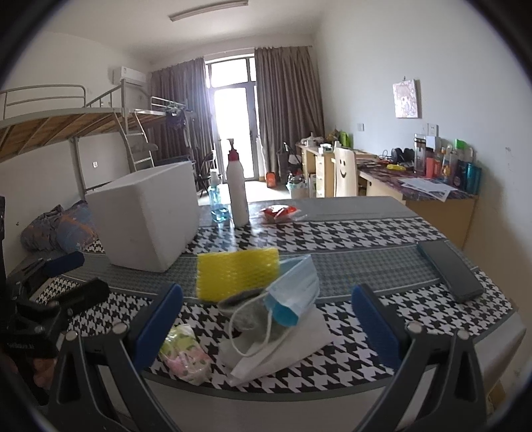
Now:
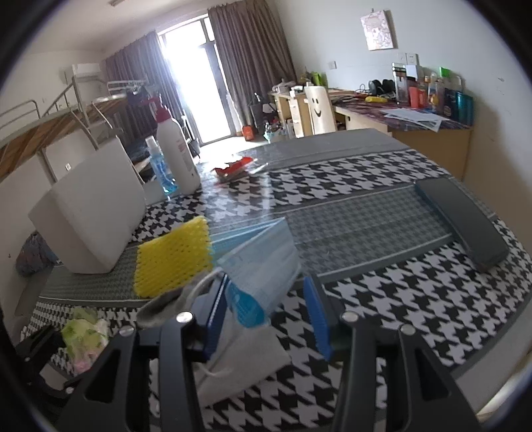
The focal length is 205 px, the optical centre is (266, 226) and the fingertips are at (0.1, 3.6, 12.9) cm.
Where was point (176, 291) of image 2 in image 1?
[254, 291]
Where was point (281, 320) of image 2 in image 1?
[325, 319]
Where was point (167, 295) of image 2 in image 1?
[244, 293]
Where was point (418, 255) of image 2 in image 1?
[414, 289]
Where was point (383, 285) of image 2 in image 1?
[390, 304]
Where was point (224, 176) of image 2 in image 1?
[273, 218]
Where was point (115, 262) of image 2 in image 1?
[169, 265]
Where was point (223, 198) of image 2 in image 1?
[272, 236]
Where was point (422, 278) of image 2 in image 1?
[415, 303]
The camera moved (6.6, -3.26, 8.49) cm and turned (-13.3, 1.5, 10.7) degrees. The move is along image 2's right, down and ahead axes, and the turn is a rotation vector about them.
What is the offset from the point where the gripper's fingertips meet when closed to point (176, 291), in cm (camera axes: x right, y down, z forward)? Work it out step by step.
Match in image 1: (254, 291)
Lens distortion: too large to triangulate
Depth ≈ 15.5 cm
Right of the camera ≈ -7.6 cm
Down from the camera ≈ 5.6 cm
Offset = (right, down, depth) - fingertips = (-7.6, 5.6, 15.5) - (0.1, 3.6, 12.9) = (-7.7, 2.0, 2.6) cm
Would closing now pinch that exact spot? no
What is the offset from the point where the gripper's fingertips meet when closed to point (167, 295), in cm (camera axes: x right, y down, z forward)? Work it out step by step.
Match in image 1: (244, 293)
Lens distortion: too large to triangulate
Depth ≈ 15.3 cm
Right of the camera ≈ -8.5 cm
Down from the camera ≈ 5.9 cm
Offset = (right, down, depth) - fingertips = (-8.5, 5.9, 15.3) - (0.1, 3.6, 12.9) = (-8.6, 2.3, 2.4) cm
Would closing now pinch that exact spot? no
